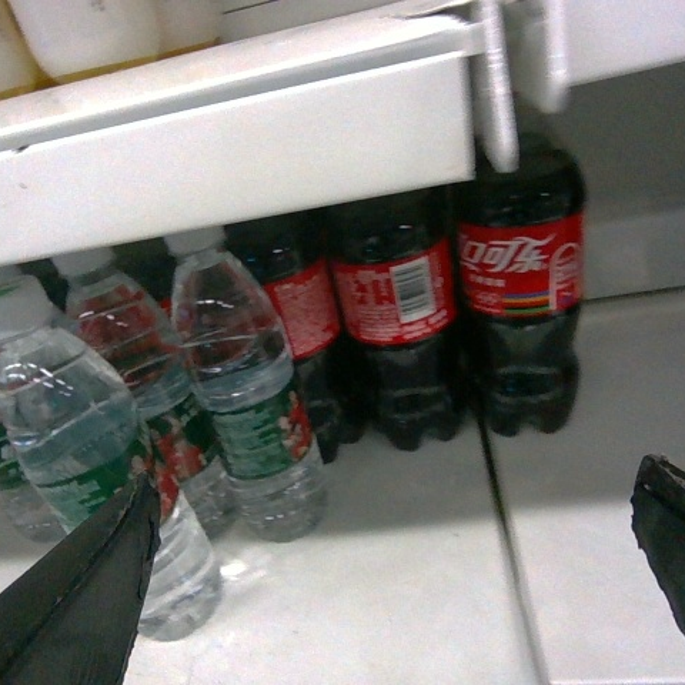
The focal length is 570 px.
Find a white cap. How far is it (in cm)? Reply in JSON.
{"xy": [14, 310], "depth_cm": 24.7}
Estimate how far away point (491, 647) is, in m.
0.299
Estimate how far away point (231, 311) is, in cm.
31.0
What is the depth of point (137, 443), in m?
0.283
